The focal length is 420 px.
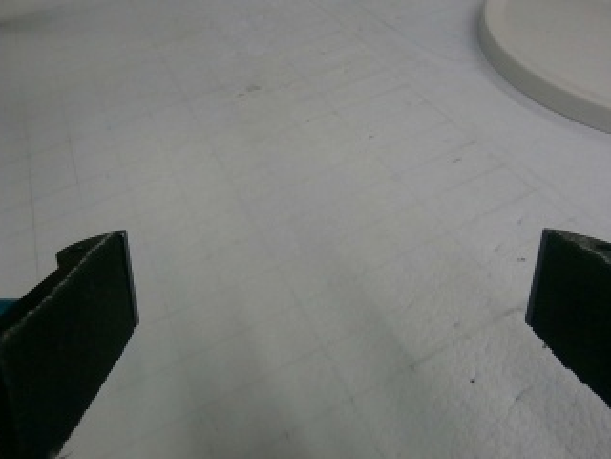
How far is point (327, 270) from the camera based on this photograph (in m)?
0.17

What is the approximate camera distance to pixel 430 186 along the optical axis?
194mm

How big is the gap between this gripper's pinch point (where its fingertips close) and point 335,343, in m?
0.05

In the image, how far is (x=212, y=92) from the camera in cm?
25.3

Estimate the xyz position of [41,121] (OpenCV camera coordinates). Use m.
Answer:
(-0.163, -0.067, 0.247)

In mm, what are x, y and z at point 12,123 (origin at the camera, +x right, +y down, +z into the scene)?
(-183, -66, 248)

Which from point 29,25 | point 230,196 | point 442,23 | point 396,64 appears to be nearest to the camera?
point 230,196

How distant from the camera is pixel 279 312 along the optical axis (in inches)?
6.21

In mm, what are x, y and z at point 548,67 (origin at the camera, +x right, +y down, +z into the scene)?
(130, -86, 227)

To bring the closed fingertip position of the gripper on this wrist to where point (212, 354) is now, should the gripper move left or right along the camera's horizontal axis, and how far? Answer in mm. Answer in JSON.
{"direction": "left", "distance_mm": 37}

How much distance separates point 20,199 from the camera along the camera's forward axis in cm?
20.5

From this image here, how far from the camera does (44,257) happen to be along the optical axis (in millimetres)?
180

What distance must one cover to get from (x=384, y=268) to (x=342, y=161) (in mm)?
65

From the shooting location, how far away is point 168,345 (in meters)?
0.15

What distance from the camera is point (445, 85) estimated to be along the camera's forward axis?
24.3cm

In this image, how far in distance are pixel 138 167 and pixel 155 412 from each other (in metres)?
0.13

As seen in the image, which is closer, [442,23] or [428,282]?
[428,282]

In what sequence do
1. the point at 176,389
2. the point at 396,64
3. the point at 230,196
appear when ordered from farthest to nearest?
the point at 396,64, the point at 230,196, the point at 176,389

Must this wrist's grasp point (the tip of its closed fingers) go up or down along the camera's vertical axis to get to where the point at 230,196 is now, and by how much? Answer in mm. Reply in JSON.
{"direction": "up", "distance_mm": 22}

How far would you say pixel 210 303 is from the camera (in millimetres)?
161

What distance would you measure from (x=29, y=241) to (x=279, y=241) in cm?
11.8

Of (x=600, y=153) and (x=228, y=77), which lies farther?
(x=228, y=77)

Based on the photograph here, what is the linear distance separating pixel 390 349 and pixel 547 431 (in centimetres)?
5.1

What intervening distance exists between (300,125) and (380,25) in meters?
0.12

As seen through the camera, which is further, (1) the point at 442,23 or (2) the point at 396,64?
(1) the point at 442,23

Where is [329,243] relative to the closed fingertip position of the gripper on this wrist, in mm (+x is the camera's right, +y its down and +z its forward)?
(6, 0, 64)
